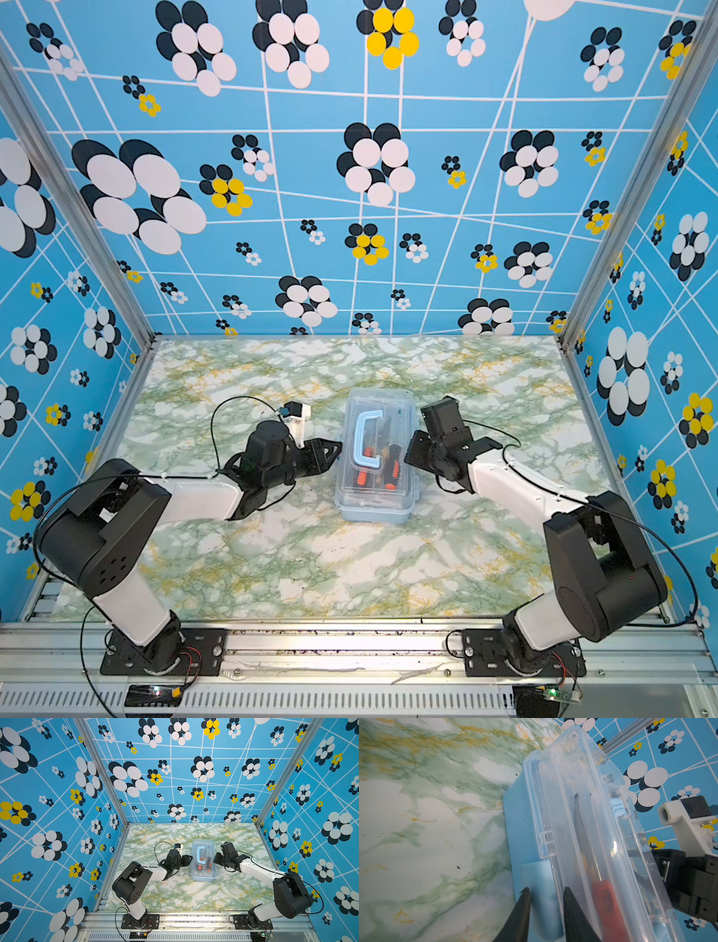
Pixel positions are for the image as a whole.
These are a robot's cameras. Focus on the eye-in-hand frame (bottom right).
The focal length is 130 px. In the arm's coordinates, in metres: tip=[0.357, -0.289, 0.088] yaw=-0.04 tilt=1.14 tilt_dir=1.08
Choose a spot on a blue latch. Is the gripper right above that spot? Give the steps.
Blue latch: at (540, 873)
Where the gripper would land: (545, 894)
Error right in the image: about -0.006 m
Error up in the image: about 0.014 m
Image right, in the arm's axes = (cos(yaw), sin(yaw)) = (cos(-0.04), sin(-0.04)) = (0.999, -0.040)
Image up, in the arm's axes = (-sin(yaw), cos(yaw)) = (0.040, 0.999)
Move = error right * image right + error up * image up = -0.006 * (0.999, -0.040) + 0.014 * (0.040, 0.999) = (-0.005, 0.014) m
Goal = tip + move = (0.357, -0.289) + (-0.005, 0.014) = (0.352, -0.275) m
Distance to move = sqrt((-0.005)^2 + 0.014^2) = 0.015 m
Lined up (within 0.02 m)? 0.015 < 0.02, so yes
